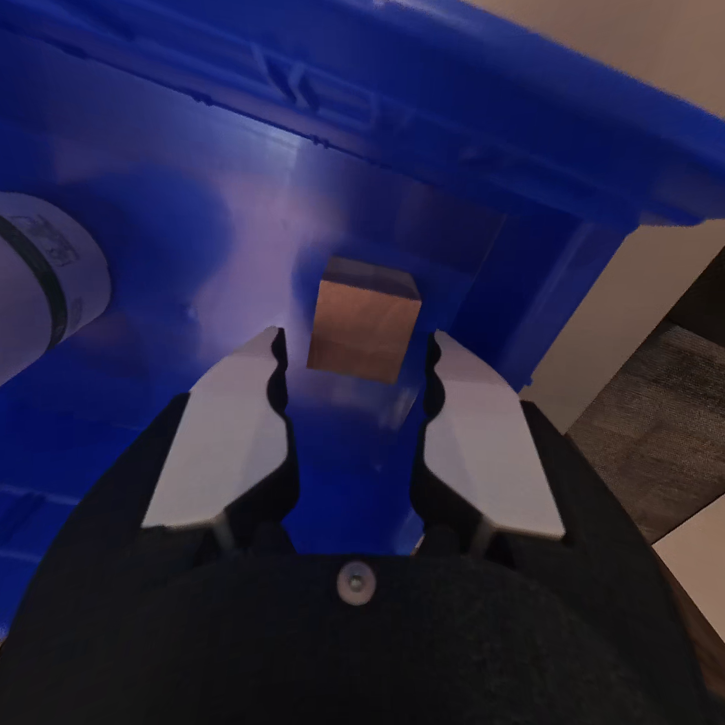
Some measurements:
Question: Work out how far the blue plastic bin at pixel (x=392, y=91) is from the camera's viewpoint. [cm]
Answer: 5.9

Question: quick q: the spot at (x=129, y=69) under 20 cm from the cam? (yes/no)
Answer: yes

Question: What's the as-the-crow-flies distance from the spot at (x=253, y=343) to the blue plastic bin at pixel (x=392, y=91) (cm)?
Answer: 8.0

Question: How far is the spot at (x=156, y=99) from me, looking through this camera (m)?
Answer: 0.123

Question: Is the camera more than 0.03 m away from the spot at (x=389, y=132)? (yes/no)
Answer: yes

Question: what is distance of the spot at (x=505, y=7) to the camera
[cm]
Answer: 11.2

